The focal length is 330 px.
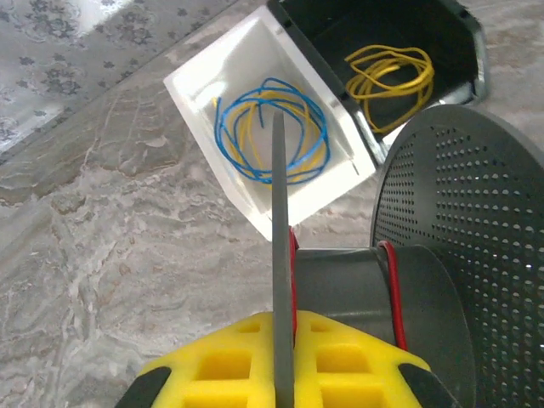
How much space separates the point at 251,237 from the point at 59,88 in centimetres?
31.8

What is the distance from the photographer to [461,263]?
0.402ft

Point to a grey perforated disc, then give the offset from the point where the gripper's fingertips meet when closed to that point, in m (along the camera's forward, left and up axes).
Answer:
[476, 221], offset (0.022, -0.068, 0.029)

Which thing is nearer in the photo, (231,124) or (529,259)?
(529,259)

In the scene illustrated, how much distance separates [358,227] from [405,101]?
13.4 centimetres

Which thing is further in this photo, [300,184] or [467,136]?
[300,184]

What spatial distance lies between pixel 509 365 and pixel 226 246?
290 millimetres

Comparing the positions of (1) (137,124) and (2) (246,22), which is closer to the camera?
(2) (246,22)

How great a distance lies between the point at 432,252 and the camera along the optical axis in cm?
14.2

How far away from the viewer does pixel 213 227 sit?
0.369m

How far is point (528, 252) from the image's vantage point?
93 mm

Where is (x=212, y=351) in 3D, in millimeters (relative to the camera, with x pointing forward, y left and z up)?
(70, 14, -31)

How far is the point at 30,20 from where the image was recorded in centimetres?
33.9

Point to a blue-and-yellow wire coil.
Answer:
[246,127]

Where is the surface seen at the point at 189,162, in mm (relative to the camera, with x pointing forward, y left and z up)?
(390, 101, 49)

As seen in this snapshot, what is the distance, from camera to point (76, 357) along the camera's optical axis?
1.262 ft

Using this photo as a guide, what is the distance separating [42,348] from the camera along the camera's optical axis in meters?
0.398

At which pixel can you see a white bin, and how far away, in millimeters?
[263, 51], 336 millimeters

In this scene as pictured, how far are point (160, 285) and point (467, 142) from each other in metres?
0.343

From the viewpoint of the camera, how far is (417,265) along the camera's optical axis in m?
0.135
